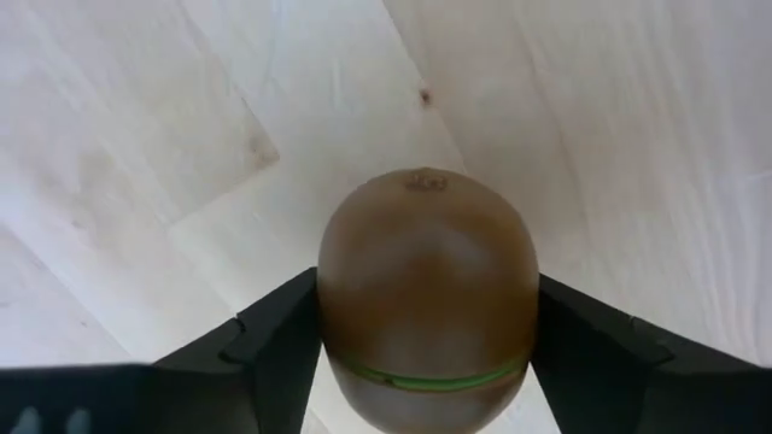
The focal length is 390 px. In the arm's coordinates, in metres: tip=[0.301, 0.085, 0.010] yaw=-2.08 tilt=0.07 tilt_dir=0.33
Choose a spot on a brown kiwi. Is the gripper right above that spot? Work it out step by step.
Brown kiwi: at (425, 308)
Where the gripper would land: (425, 289)
Gap right in the image ≈ -0.001 m
Gap up in the image ≈ 0.010 m, ignoring height (the point only appears below the landing spot because of the viewpoint)
Image right, in the arm's axes = (cos(yaw), sin(yaw)) = (cos(-2.08), sin(-2.08)) = (-0.487, -0.873)
Image up, in the arm's axes = (-sin(yaw), cos(yaw)) = (0.873, -0.487)
Move = gap right · image right + gap up · image up = -0.001 · (-0.487, -0.873) + 0.010 · (0.873, -0.487) = (0.009, -0.004) m
Target = tip + move = (0.301, 0.085) + (0.009, -0.004) = (0.310, 0.081) m
Distance to move = √(0.009² + (-0.004)²) = 0.010 m
Lined up (within 0.02 m)? 0.010 < 0.02, so yes
